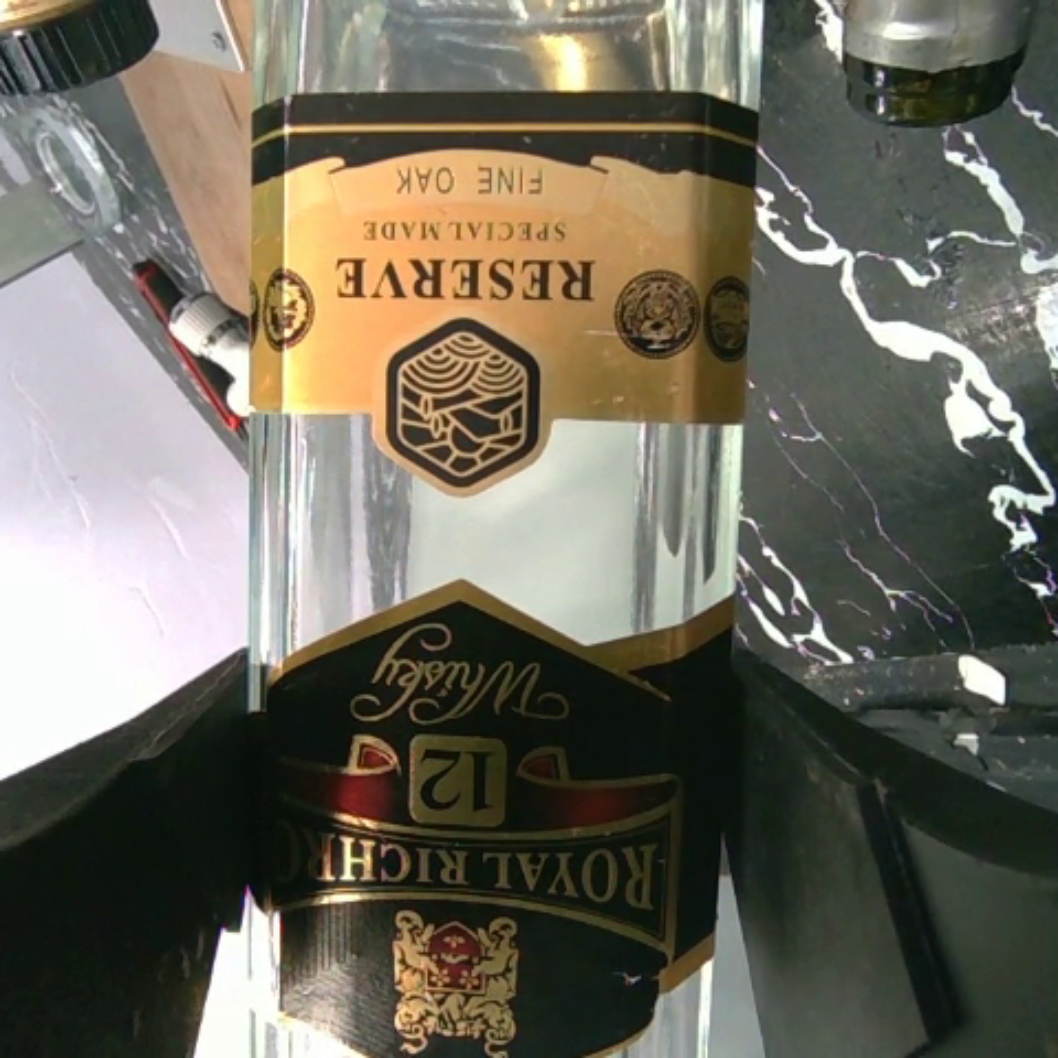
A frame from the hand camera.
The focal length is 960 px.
required jaw opening for the gold label seen at (501,236)	5.9 centimeters
